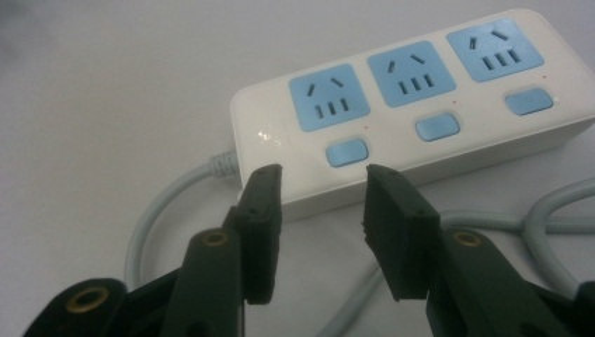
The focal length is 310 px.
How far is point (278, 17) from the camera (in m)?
0.22
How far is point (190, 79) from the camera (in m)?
0.21
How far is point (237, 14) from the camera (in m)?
0.23
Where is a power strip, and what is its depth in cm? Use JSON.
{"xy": [463, 98], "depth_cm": 13.9}
